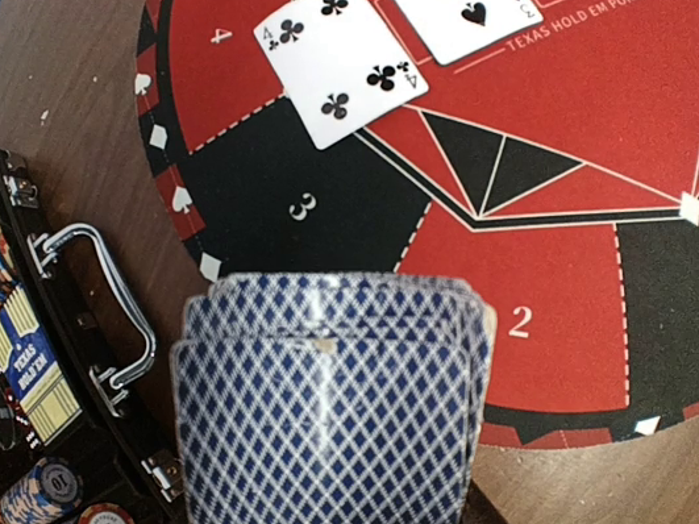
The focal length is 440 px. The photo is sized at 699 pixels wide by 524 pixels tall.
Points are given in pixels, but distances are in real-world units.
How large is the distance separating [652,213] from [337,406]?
19.0 cm

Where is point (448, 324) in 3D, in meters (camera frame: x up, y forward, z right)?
(-0.010, 0.069, 0.016)

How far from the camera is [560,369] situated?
186 mm

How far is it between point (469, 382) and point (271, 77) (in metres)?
0.199

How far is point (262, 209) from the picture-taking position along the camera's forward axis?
0.218 m

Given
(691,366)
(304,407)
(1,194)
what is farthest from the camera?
(1,194)

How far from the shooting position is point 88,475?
24.2cm

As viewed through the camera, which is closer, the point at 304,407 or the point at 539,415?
the point at 304,407

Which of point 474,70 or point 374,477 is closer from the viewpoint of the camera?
point 374,477

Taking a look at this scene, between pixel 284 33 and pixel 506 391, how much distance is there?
212 millimetres

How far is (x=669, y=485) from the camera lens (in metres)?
0.172

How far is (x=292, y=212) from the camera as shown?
0.702 feet

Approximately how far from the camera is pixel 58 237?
228mm

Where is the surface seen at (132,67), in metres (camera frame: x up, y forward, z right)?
(0.125, 0.241, -0.138)

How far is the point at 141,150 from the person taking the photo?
0.238m

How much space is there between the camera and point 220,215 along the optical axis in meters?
0.223

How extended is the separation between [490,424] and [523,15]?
20.1 centimetres

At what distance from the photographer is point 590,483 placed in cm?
18.3

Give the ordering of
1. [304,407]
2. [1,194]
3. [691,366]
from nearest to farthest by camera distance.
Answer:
[304,407]
[691,366]
[1,194]

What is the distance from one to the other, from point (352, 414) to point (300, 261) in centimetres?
15.4

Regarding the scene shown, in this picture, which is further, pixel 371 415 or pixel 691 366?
pixel 691 366

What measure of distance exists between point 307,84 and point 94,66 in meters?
0.165

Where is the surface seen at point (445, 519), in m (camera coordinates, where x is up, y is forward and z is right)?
(-0.044, 0.067, 0.017)
